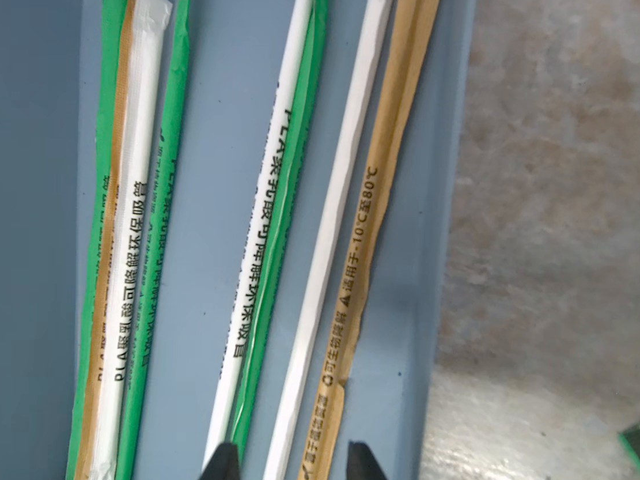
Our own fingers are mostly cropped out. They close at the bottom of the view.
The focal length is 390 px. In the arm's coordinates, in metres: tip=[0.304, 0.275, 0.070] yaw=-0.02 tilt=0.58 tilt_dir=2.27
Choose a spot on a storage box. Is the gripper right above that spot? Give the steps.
Storage box: at (34, 196)
Going straight down, the gripper lands at: (361, 384)
Gap right in the picture ≈ -0.149 m
Gap up in the picture ≈ 0.067 m
Picture right, in the arm's axes = (cos(yaw), sin(yaw)) = (cos(-0.02), sin(-0.02)) = (1.000, -0.020)
Picture up, in the arm's axes = (-sin(yaw), cos(yaw)) = (0.020, 1.000)
Move = gap right × picture right + gap up × picture up = -0.149 × (1.000, -0.020) + 0.067 × (0.020, 1.000) = (-0.148, 0.070) m
New position = tip + move = (0.304, 0.275) + (-0.148, 0.070) = (0.156, 0.345) m
Length of the move = √((-0.148)² + 0.070²) = 0.164 m
Lined up (within 0.02 m)? 0.164 ≥ 0.02, so no
